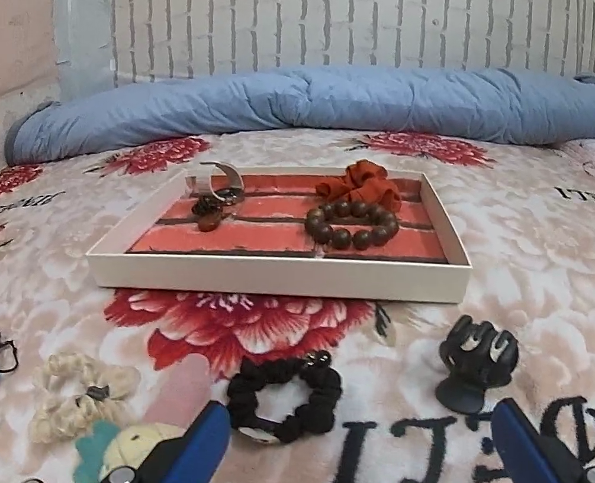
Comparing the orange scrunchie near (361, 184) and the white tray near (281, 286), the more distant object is the orange scrunchie.
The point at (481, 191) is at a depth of 47.2 cm.
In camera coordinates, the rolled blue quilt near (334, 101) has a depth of 81.9 cm.
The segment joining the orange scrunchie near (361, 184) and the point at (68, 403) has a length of 37.5 cm.
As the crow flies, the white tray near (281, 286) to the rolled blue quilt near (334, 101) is 65.8 cm.
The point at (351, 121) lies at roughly 82.6 cm from the camera.
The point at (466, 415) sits 17.6 cm from the camera.
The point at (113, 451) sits 13.0 cm from the camera.
